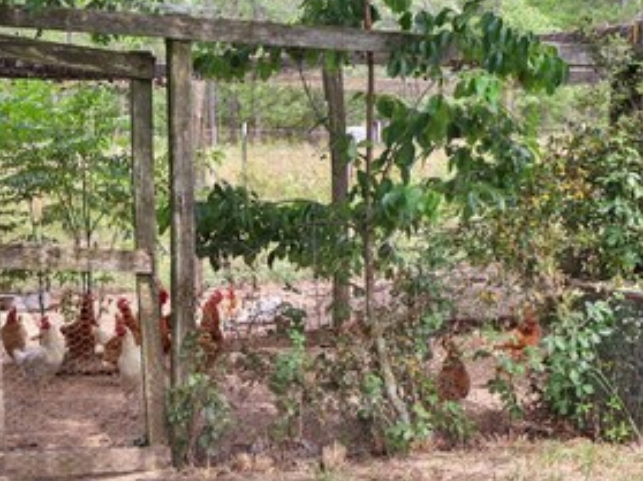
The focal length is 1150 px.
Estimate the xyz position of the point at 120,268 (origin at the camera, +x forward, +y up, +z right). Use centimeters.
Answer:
(505, -12, -89)

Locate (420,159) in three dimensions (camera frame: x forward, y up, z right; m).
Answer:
(5.69, 0.40, 0.49)

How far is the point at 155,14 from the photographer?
4.98 metres

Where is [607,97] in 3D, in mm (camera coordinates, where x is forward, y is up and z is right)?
(6116, 755, 1508)

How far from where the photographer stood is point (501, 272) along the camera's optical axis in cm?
575

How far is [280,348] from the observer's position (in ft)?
17.9

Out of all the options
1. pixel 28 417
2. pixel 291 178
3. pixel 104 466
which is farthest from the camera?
pixel 291 178

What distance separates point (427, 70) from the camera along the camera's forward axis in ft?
18.0

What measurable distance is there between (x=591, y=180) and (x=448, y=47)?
104 cm

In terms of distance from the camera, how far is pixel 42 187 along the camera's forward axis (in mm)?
6271

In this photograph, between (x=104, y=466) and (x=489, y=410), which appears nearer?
(x=104, y=466)

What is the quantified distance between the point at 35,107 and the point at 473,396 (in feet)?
10.1

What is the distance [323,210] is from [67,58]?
140 centimetres

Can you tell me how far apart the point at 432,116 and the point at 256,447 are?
1742 millimetres

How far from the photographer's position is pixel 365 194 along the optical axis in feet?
18.1

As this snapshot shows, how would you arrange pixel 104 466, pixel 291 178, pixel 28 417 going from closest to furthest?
pixel 104 466 → pixel 28 417 → pixel 291 178

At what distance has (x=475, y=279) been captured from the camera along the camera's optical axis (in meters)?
5.77

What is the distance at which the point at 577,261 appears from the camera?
6072 mm

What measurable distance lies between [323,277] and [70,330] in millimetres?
2176

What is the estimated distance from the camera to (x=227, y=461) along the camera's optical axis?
5.25 metres

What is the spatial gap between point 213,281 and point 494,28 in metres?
4.84

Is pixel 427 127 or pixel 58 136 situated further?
pixel 58 136

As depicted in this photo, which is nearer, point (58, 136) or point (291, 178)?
point (58, 136)
